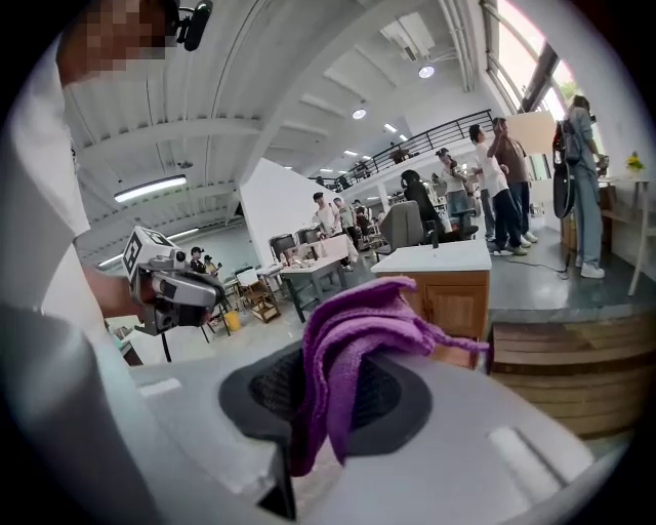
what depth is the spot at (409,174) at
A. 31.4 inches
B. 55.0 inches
B. 55.0 inches

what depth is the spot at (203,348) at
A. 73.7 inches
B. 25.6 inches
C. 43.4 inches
A. 73.7 inches

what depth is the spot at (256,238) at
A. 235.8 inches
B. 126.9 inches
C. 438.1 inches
B. 126.9 inches

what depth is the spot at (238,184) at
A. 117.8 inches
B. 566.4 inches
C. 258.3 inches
A. 117.8 inches

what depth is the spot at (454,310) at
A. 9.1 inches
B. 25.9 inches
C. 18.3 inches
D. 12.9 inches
B. 25.9 inches

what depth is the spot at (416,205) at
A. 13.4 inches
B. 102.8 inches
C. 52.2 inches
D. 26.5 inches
C. 52.2 inches

